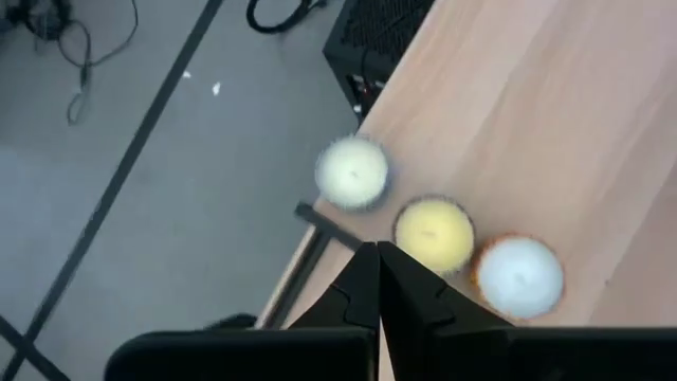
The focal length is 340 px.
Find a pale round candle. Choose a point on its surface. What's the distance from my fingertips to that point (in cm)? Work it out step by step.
Where the fingertips would meet: pixel (373, 253), depth ≈ 11.0 cm
Pale round candle: pixel (351, 169), depth ≈ 26.2 cm
Forward = object depth − fingertip depth = 26.2 − 11.0 = 15.2 cm
Right of the fingertips ≈ -0.2 cm
Down from the fingertips ≈ -3.7 cm
Straight-line distance = √(forward² + right² + down²) = √(15.2² + (-0.2)² + (-3.7)²) = 15.6 cm
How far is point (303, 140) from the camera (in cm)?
134.5
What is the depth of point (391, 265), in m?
0.087
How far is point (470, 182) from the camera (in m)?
0.278
